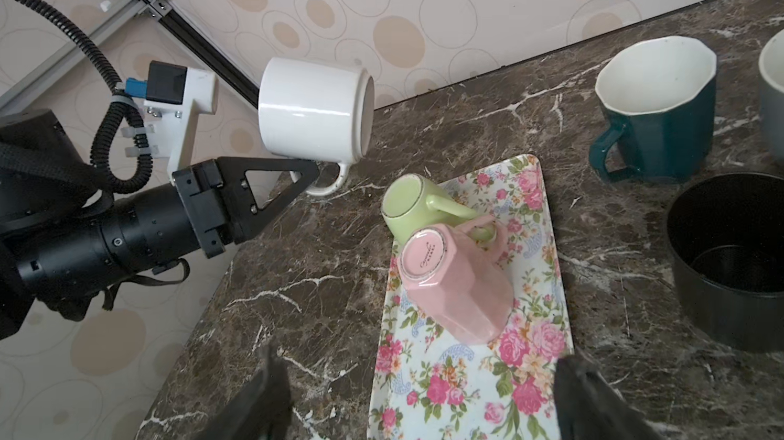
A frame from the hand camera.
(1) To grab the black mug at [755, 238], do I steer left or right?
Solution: right
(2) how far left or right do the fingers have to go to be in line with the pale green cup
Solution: 0.6 cm to the left
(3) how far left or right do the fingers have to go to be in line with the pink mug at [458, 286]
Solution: 2.8 cm to the right
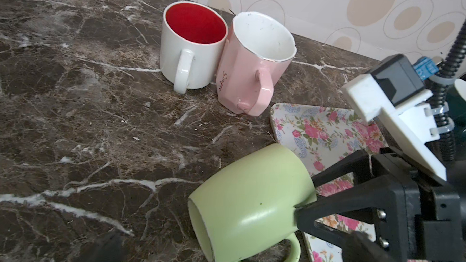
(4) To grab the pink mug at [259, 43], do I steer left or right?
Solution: right
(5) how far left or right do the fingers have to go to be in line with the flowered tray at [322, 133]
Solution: 14.8 cm to the right
